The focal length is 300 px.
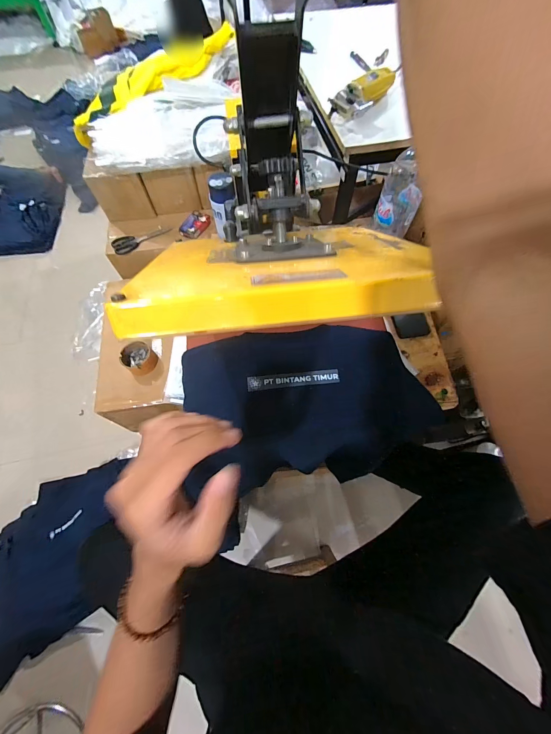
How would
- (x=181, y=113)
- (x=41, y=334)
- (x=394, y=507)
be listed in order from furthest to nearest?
(x=41, y=334) > (x=394, y=507) > (x=181, y=113)

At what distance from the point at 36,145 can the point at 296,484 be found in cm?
256.1

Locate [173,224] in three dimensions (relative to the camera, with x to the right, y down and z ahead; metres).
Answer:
(-0.340, -0.475, 0.992)

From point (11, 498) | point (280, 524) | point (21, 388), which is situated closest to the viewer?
point (280, 524)

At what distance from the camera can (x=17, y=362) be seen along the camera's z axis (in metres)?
1.503

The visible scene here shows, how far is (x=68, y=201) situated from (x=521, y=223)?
2356 mm

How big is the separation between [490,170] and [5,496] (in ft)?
5.774

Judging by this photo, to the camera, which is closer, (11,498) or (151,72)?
(151,72)

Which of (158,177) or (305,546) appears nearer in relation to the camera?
(158,177)

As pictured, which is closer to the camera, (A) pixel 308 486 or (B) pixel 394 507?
(B) pixel 394 507

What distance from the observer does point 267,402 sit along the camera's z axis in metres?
0.698

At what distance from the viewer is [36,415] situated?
4.565 feet

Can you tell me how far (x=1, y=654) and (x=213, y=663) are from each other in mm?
1010

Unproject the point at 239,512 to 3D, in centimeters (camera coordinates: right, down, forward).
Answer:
(-13.3, 54.4, 111.3)

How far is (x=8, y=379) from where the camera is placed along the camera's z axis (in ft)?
4.805

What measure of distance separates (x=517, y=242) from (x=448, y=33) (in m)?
0.093

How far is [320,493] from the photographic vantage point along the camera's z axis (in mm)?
1120

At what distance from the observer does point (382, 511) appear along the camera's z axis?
3.284 feet

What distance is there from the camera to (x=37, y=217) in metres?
1.682

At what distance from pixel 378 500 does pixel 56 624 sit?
1.232 metres

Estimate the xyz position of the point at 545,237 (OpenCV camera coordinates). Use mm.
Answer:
(103, -49, 113)

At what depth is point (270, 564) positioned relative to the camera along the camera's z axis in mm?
1057

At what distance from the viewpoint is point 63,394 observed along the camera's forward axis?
1406 millimetres
